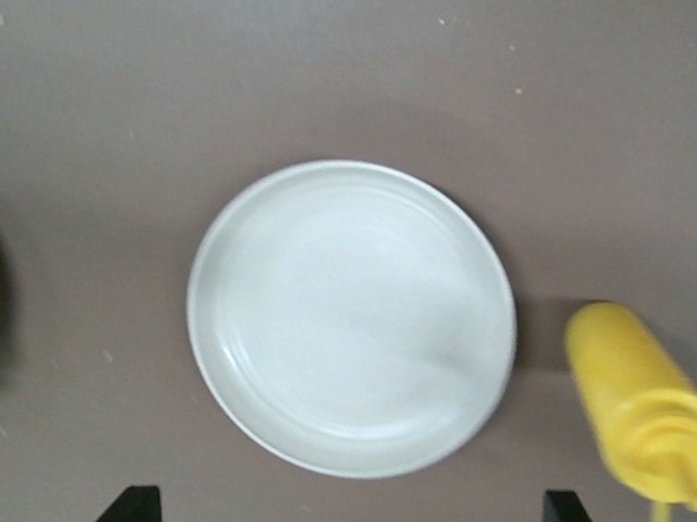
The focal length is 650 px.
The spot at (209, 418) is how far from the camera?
45.4 cm
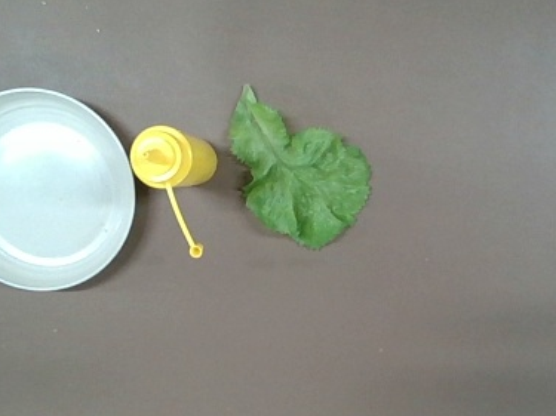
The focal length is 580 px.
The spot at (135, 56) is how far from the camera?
58.3 cm
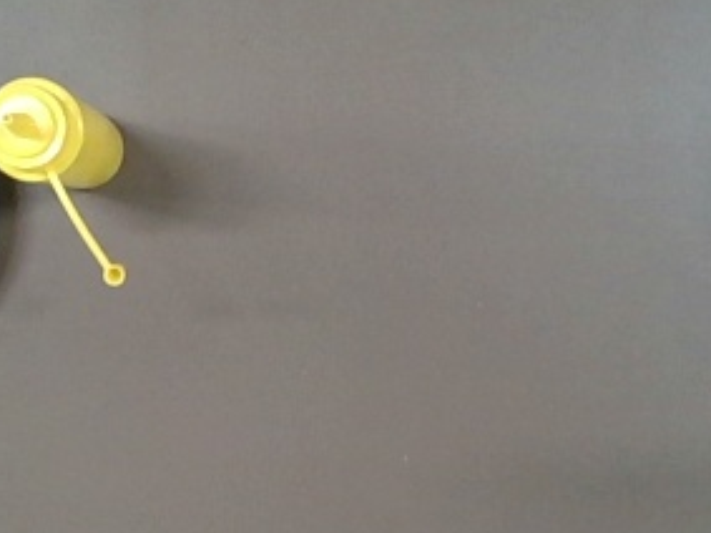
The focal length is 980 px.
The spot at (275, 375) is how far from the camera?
60.0 cm
